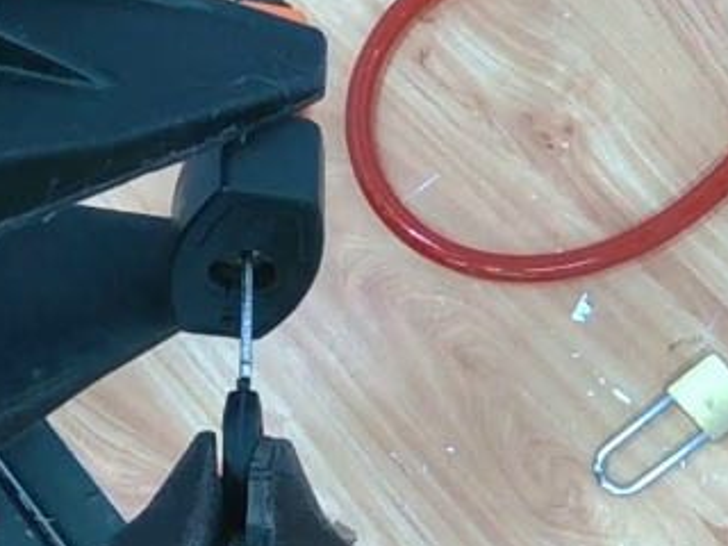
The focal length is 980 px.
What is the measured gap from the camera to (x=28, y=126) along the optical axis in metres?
0.125

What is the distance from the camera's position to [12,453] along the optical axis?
18.88 inches

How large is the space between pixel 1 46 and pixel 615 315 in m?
0.362

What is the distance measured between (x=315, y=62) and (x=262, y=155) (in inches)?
0.67

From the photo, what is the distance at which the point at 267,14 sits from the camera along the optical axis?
0.153m

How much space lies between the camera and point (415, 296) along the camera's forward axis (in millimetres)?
462

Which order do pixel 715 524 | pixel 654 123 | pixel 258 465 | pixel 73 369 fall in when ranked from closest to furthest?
1. pixel 258 465
2. pixel 73 369
3. pixel 715 524
4. pixel 654 123

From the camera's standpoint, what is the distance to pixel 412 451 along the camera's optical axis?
44.7 centimetres

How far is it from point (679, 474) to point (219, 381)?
21.2 cm

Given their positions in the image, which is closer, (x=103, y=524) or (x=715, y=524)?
(x=715, y=524)

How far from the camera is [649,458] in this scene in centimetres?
43.3

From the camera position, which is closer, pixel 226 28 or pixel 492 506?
pixel 226 28

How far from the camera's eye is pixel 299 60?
0.150 m

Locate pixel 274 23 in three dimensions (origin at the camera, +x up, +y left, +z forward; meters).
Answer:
(0.038, 0.014, 0.152)

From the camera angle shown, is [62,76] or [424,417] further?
[424,417]

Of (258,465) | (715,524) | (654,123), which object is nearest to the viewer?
(258,465)

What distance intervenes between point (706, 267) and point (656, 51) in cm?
10.4

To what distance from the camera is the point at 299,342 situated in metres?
0.465

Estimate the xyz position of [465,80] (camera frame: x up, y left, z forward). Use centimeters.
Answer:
(9.1, -4.7, 48.0)

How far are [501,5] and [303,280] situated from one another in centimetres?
35.6

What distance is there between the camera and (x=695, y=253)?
0.450 meters

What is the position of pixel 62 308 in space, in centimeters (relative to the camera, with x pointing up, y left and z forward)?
(-0.6, 5.4, 17.1)

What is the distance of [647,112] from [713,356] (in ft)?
0.381
